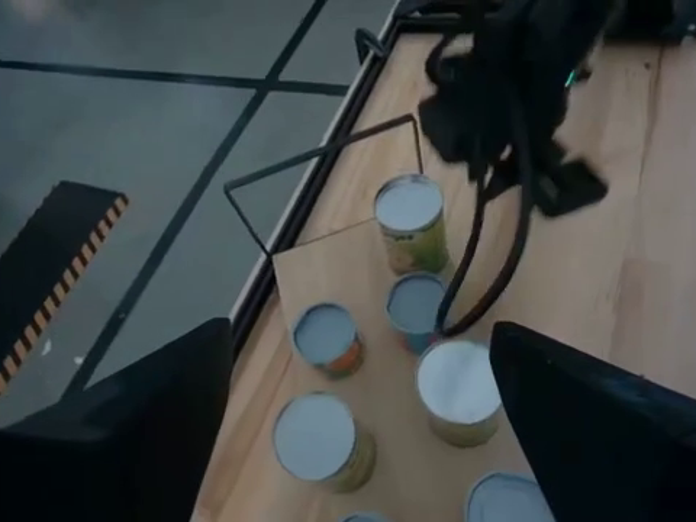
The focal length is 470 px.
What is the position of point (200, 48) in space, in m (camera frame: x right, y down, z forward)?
(-0.825, -1.188, 2.593)

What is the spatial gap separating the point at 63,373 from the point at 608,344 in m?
1.789

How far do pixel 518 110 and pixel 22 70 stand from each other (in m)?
3.648

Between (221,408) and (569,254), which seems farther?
(569,254)

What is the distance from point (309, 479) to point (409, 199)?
0.261 meters

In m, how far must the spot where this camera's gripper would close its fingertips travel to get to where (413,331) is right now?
0.331

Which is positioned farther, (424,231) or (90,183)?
(90,183)

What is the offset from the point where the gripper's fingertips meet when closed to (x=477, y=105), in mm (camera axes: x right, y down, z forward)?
(83, -127, 215)

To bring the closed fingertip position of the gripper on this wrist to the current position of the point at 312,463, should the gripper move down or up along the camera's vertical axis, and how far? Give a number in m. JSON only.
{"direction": "down", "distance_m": 0.132}

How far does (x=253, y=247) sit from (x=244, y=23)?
1.570 m

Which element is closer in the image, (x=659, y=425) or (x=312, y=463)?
(x=659, y=425)

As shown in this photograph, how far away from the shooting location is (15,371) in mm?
1712

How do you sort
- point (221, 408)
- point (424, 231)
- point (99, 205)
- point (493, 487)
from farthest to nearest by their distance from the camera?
point (99, 205) → point (424, 231) → point (493, 487) → point (221, 408)

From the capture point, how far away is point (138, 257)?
186.5 cm

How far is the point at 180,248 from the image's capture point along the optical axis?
1.844 metres

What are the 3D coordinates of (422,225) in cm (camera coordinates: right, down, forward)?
(6.8, -3.3, 43.7)

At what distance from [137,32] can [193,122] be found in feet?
3.651

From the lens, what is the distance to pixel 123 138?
2.311m

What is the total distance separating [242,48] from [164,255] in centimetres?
131.1

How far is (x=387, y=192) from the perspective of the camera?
0.464m

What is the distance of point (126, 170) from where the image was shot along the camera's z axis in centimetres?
217.3

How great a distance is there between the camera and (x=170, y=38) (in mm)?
2724

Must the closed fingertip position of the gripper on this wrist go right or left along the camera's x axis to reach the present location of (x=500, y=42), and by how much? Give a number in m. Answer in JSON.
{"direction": "right", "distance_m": 0.075}

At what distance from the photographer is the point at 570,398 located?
0.263ft

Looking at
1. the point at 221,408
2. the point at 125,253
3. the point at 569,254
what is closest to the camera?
the point at 221,408

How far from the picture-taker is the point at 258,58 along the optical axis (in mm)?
2421

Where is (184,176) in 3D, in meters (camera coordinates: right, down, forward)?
(-0.727, -0.377, 2.062)
